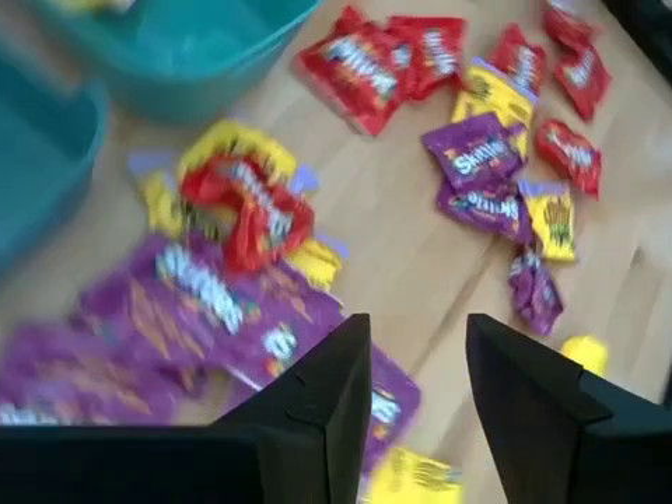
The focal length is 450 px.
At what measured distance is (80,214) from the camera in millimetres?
264

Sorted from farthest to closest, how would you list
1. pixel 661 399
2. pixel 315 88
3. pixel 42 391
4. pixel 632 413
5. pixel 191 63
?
pixel 661 399 → pixel 315 88 → pixel 191 63 → pixel 42 391 → pixel 632 413

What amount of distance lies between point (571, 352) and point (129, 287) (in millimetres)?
315

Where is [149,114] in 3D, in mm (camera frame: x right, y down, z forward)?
(-107, -79, 271)

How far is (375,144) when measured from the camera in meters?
0.35

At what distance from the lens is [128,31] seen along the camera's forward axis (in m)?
0.29

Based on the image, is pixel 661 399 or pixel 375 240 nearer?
pixel 375 240

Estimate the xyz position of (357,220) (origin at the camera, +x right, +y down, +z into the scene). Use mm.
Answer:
(16, -23, 328)

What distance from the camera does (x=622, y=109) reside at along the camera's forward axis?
1.591 feet

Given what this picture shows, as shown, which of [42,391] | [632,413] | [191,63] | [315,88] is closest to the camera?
[632,413]

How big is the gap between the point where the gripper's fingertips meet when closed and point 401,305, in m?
0.22

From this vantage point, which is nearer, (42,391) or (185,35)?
(42,391)

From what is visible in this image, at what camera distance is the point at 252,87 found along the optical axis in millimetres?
322

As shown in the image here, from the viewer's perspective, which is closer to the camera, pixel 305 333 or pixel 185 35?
pixel 305 333

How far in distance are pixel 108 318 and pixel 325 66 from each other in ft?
0.73

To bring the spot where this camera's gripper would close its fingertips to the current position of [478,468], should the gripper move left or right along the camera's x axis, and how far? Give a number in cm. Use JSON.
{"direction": "right", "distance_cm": 8.2}

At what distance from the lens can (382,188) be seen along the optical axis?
342mm

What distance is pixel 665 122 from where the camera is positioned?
20.25 inches

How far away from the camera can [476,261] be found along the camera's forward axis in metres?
0.36

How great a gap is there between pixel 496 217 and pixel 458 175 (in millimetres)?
45

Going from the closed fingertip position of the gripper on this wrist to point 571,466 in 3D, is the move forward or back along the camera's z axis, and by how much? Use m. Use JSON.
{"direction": "back", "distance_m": 0.049}

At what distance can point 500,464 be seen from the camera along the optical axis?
0.08 metres

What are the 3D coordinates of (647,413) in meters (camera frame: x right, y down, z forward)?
(0.042, 0.022, 0.057)

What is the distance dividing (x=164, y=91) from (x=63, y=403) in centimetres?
16.1

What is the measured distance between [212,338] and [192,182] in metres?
0.09

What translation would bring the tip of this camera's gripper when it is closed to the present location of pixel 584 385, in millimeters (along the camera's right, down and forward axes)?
(18, 0, -42)

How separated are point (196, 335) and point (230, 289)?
0.03m
